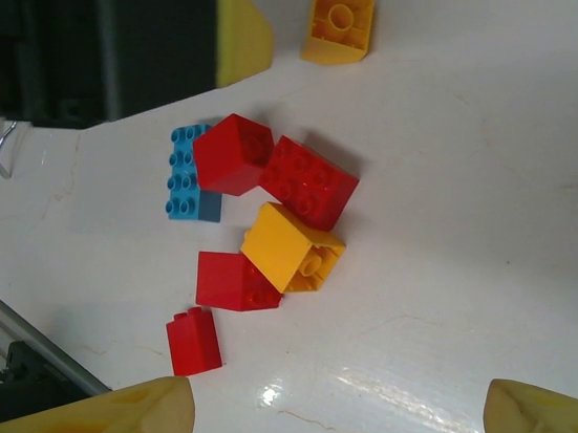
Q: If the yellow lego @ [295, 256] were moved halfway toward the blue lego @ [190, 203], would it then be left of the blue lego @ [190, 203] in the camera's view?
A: no
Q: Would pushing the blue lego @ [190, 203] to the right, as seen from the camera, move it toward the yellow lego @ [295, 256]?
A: yes
